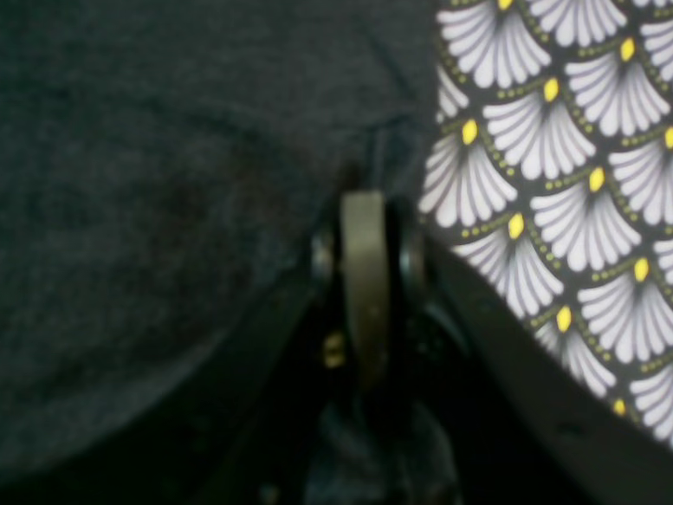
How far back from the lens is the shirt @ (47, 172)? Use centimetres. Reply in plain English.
It's 11.0 cm away.
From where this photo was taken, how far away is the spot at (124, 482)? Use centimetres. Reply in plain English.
5.0 cm from the camera.
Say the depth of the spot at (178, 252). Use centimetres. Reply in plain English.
Depth: 11.1 cm.
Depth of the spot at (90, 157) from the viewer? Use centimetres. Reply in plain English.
About 11.1 cm.
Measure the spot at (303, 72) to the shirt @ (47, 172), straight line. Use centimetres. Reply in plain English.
Around 6.1 cm, point to point.
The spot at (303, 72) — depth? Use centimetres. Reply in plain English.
Its depth is about 11.5 cm.
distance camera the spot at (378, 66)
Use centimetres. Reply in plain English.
11.6 cm.
